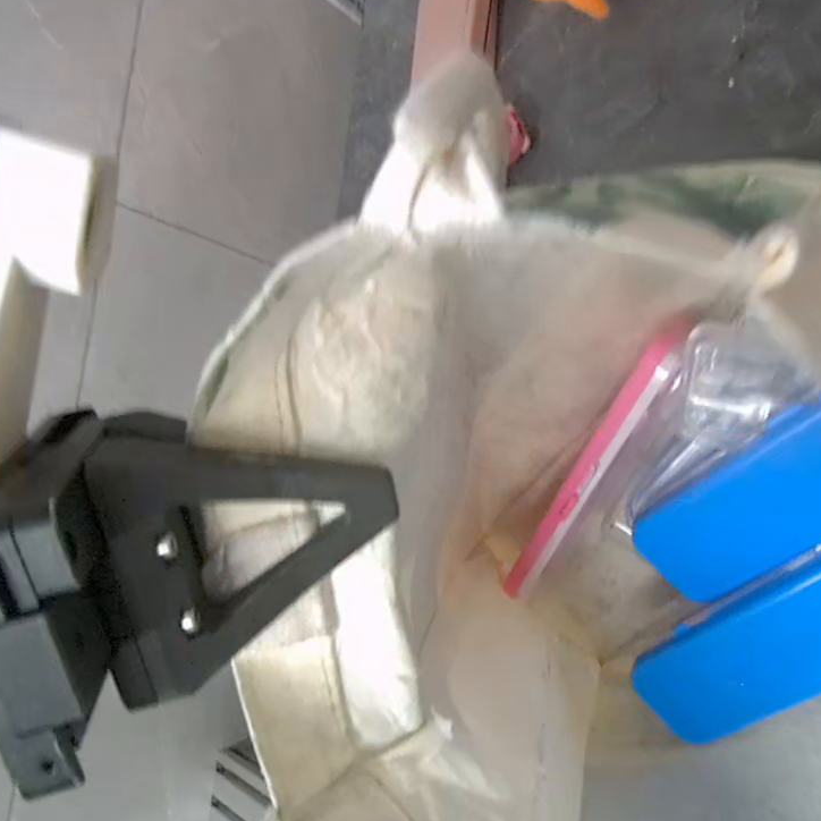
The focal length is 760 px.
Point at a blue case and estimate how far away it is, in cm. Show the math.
Pixel: (804, 632)
Opposite edges: (748, 590), (797, 703)
Size in the image = sqrt((797 - 748)**2 + (703 - 590)**2) = 123 px
Actual size ~ 5.1 cm
Distance = focal length * actual size / size in the image = 760 * 5.1 / 123 = 31.5 cm
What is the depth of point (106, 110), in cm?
63.5
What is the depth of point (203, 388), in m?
0.21
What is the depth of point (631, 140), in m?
0.48
